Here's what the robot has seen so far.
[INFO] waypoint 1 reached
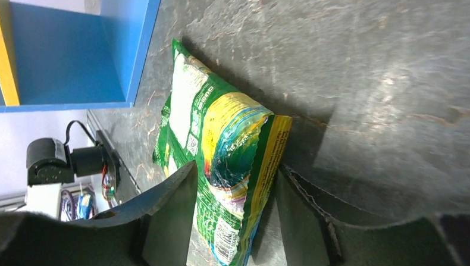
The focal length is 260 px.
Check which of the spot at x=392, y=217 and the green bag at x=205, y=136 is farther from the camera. the green bag at x=205, y=136
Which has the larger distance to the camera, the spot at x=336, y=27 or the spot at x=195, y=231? the spot at x=195, y=231
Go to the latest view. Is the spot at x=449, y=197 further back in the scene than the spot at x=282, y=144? no
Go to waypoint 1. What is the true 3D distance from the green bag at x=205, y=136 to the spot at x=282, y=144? approximately 52 millimeters
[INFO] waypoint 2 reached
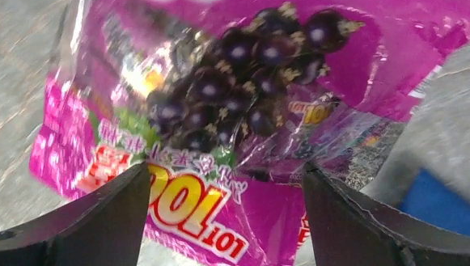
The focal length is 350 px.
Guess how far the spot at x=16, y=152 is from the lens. approximately 204 millimeters
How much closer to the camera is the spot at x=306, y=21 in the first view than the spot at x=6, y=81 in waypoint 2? 69 millimeters
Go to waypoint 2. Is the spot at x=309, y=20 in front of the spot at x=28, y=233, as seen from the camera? no
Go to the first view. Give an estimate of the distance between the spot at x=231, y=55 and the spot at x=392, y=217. approximately 135 millimeters
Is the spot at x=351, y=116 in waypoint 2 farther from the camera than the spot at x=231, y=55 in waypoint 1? no
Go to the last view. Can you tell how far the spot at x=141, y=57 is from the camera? approximately 127 millimeters
